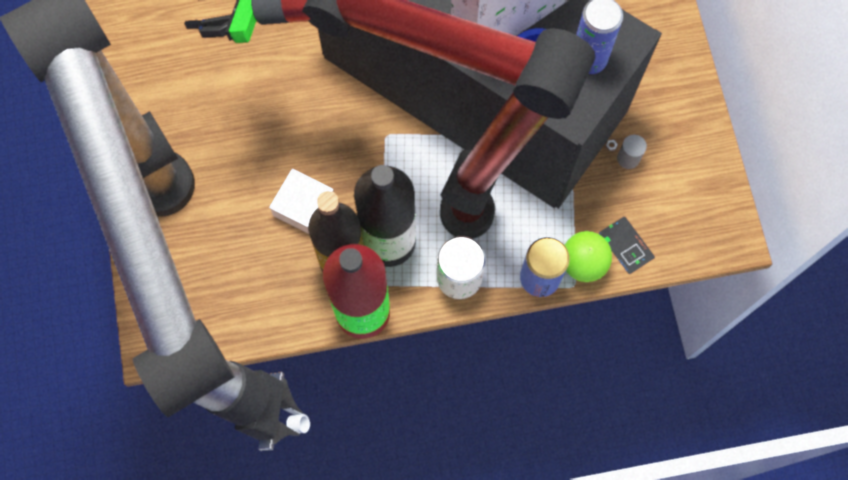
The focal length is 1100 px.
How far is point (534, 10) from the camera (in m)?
1.561
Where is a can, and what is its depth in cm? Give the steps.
Position in the image: (460, 267)
Opposite edges: (437, 266), (483, 268)
Span in the image = √((483 − 437)² + (268 − 266)²) = 46 px
Actual span ≈ 7.0 cm
Depth = focal length × actual span / span in the image = 1100 × 7.0 / 46 = 167.4 cm
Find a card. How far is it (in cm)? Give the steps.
Position in the image: (627, 245)
Opposite edges: (611, 224), (641, 265)
Span in the image = √((641 − 611)² + (265 − 224)²) = 51 px
Actual span ≈ 8.3 cm
Depth = focal length × actual span / span in the image = 1100 × 8.3 / 51 = 179.0 cm
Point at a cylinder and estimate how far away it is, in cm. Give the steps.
Position in the image: (631, 151)
Opposite edges: (623, 167), (639, 136)
Span in the image = √((639 − 623)² + (167 − 136)²) = 35 px
Actual span ≈ 5.9 cm
Depth = focal length × actual span / span in the image = 1100 × 5.9 / 35 = 185.4 cm
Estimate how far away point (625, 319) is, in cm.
260.7
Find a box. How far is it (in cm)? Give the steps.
Position in the image: (297, 200)
Opposite edges: (287, 222), (312, 180)
Span in the image = √((312 − 287)² + (222 − 180)²) = 49 px
Actual span ≈ 8.0 cm
Depth = focal length × actual span / span in the image = 1100 × 8.0 / 49 = 179.6 cm
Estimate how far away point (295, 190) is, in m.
1.786
